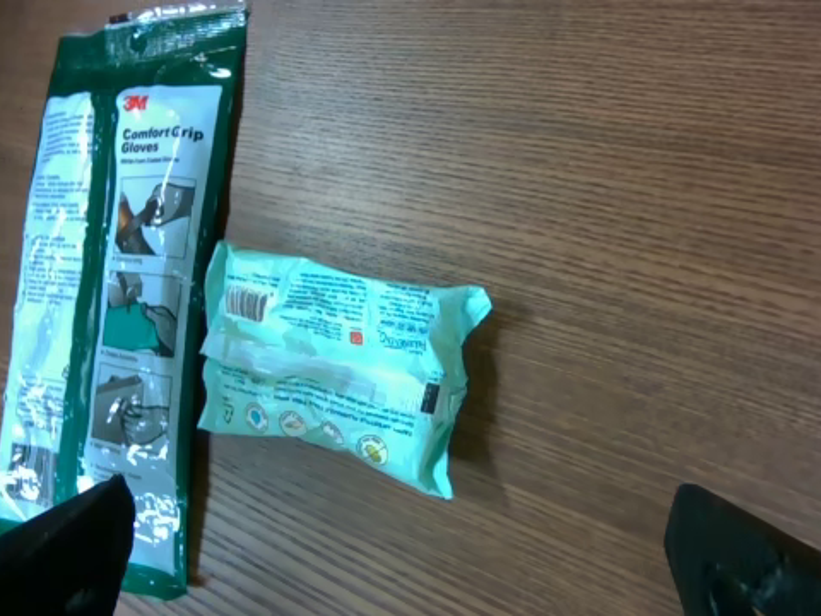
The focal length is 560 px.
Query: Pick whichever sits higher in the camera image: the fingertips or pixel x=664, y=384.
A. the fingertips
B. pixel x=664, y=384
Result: B
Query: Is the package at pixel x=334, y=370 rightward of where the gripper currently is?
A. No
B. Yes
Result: A
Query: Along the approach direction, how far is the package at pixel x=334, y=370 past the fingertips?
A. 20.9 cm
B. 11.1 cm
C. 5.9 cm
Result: B
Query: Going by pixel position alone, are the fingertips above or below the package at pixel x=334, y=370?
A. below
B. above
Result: A
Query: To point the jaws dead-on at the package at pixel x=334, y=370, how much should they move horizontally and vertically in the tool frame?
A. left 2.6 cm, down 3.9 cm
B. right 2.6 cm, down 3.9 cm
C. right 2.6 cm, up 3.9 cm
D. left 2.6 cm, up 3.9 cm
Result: A
